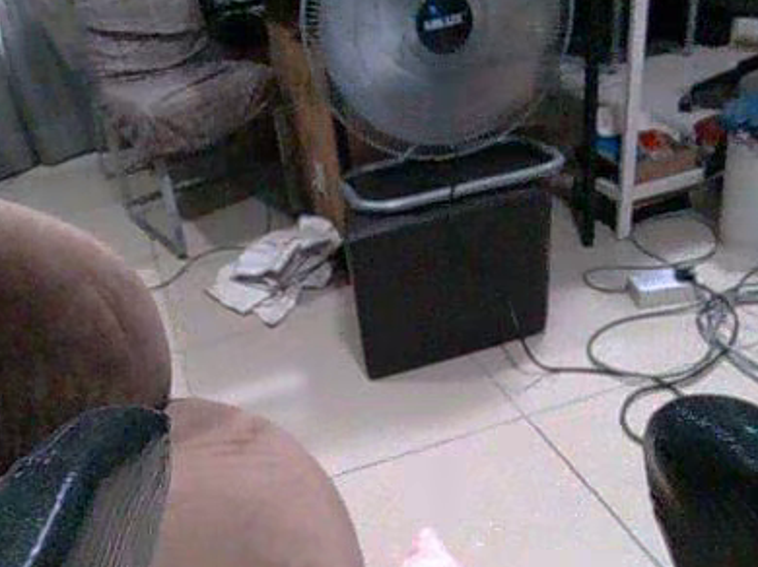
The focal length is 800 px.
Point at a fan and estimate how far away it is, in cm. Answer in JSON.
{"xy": [440, 24], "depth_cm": 122.0}
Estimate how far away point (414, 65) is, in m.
1.259
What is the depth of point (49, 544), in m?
0.068
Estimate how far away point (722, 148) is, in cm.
166.3
